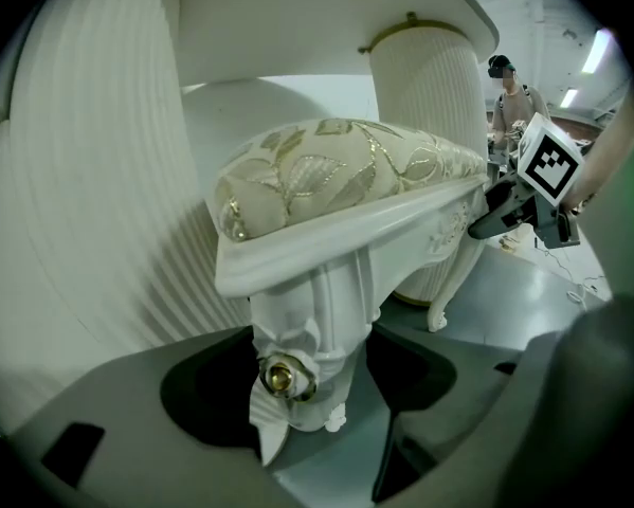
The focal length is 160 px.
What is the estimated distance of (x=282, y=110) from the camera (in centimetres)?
38.8

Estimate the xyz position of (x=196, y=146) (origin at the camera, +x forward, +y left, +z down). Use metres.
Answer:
(0.315, 0.323, -0.286)

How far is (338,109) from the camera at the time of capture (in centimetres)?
48.2

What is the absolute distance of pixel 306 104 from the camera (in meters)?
0.415

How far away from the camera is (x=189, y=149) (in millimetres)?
309

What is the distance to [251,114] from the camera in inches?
13.86

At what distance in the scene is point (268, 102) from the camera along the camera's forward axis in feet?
1.170

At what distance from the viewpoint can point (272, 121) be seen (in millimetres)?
390

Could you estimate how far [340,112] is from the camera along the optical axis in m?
0.489

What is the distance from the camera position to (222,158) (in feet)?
1.197

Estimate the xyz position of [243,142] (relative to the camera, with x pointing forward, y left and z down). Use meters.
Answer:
(0.377, 0.210, -0.320)

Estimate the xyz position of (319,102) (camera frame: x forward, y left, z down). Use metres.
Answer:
(0.436, -0.010, -0.539)
